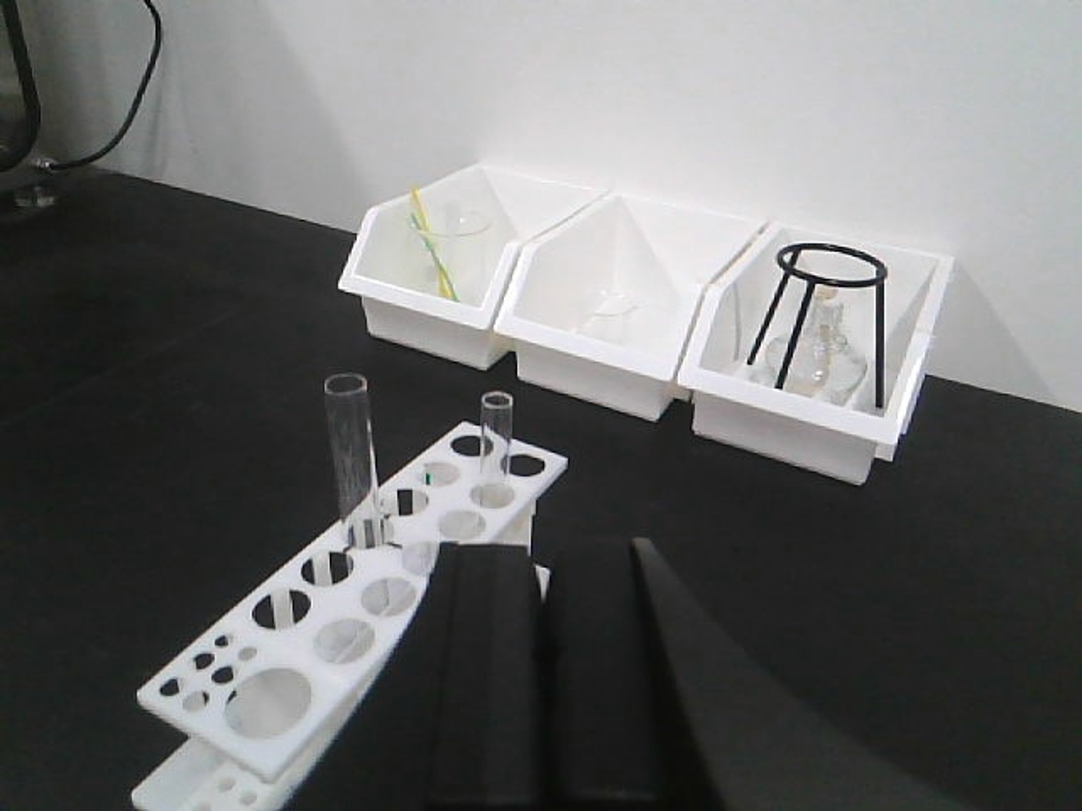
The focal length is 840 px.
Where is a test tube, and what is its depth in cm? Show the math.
Pixel: (344, 389)
Opposite edges: (333, 463), (374, 458)
Span in the image = sqrt((374 - 333)^2 + (463 - 458)^2) = 41 px
Physical span: about 1.8 cm
Depth = focal length * physical span / span in the image = 840 * 1.8 / 41 = 36.9 cm
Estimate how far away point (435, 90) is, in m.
0.898
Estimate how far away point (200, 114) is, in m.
1.068
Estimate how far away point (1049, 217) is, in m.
0.675
